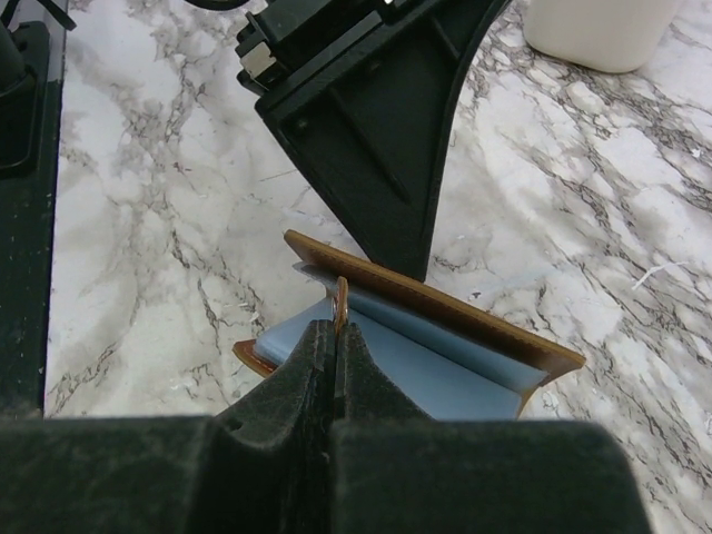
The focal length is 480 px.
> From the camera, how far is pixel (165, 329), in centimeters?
Approx. 23.6 centimeters.
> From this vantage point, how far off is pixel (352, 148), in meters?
Approx. 0.166 meters.
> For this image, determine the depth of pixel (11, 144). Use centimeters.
Approx. 31.7 centimeters.
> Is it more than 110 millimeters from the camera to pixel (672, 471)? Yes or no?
Yes.
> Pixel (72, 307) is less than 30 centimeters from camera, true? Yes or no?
Yes.
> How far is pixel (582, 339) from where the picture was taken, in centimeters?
Approx. 23.0 centimeters.
